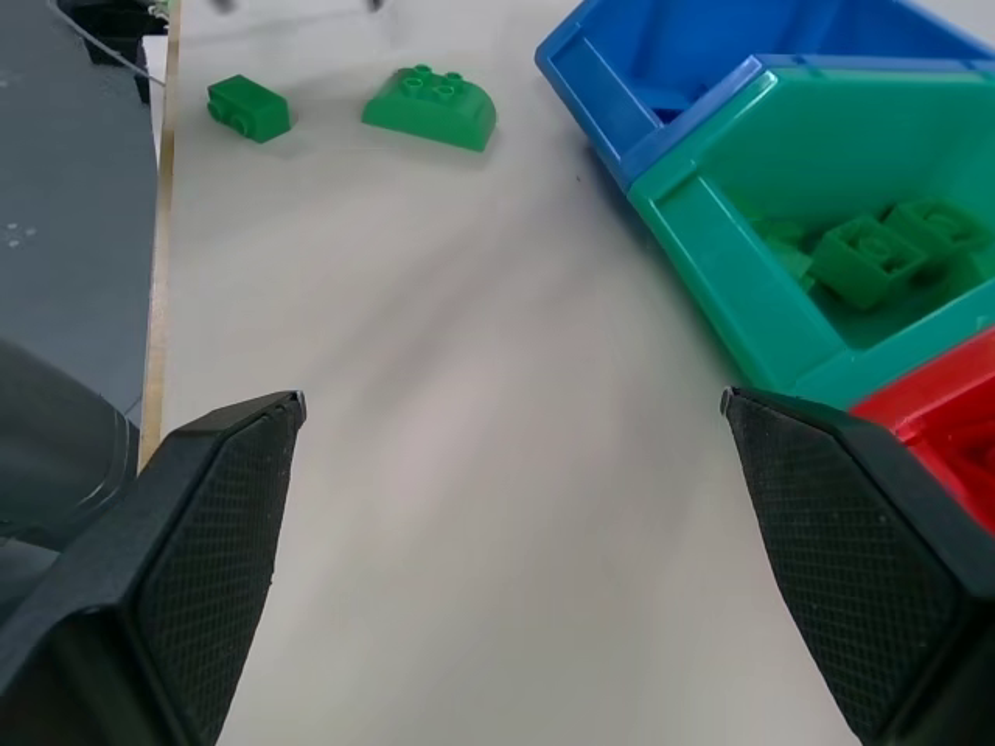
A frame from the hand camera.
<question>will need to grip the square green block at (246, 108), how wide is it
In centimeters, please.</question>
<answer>2.4</answer>
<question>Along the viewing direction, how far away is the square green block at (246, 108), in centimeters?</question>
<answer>27.3</answer>
